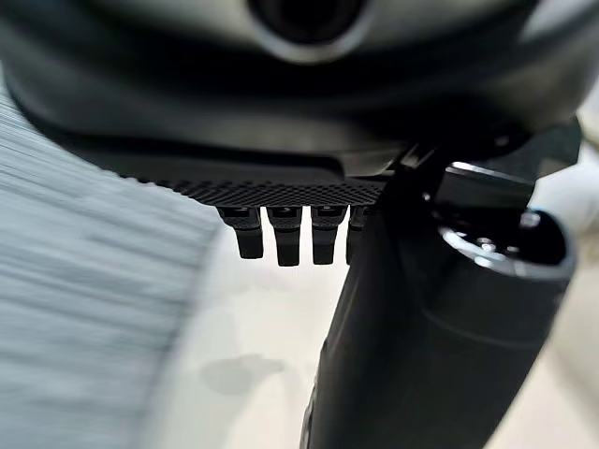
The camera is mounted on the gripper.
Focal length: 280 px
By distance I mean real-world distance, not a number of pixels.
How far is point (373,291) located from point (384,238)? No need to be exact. 13 mm
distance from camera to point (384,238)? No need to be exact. 66 mm
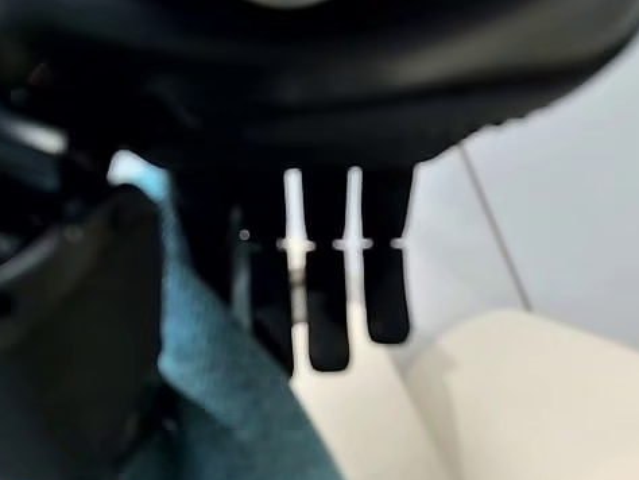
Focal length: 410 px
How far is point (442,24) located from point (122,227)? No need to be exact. 60 mm
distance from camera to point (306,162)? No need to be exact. 84 mm
